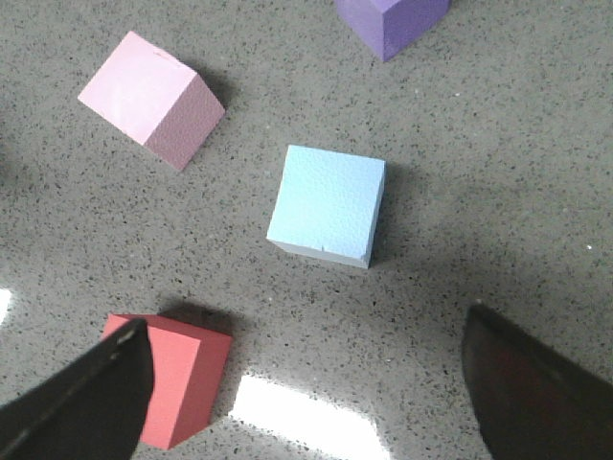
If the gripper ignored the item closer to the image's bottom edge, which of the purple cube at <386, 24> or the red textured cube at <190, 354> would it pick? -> The purple cube
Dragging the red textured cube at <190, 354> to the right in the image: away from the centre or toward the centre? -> Toward the centre
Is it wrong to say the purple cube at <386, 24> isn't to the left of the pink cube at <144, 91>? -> No
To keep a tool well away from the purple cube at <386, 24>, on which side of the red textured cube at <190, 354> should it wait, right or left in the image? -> Left
